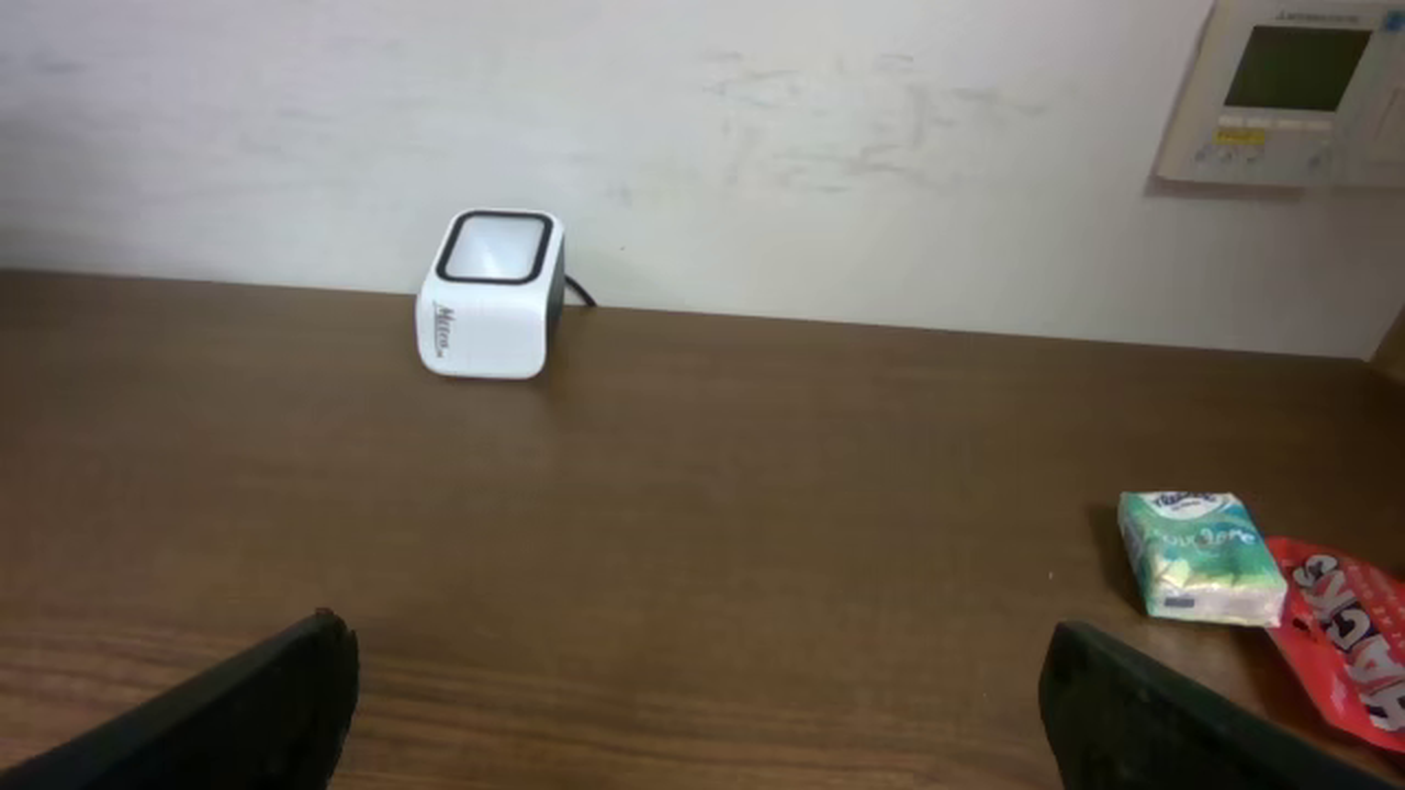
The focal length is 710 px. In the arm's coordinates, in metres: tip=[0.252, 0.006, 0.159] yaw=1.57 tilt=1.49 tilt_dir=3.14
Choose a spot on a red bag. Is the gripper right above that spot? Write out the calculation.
Red bag: at (1340, 637)
Going straight down, the gripper lands: below the image
Gap right in the image ~ 0.274 m
Gap up in the image ~ 0.145 m
Image right, in the arm's axes = (cos(yaw), sin(yaw)) = (cos(1.57), sin(1.57)) = (0.001, 1.000)
Image up, in the arm's axes = (-sin(yaw), cos(yaw)) = (-1.000, 0.001)
Move = gap right * image right + gap up * image up = 0.274 * (0.001, 1.000) + 0.145 * (-1.000, 0.001) = (-0.145, 0.274) m
Goal = tip + move = (0.252, 0.006) + (-0.145, 0.274) = (0.107, 0.280) m
Length of the move = sqrt((-0.145)**2 + 0.274**2) = 0.310 m
Lined up (within 0.02 m)? 0.310 >= 0.02, so no
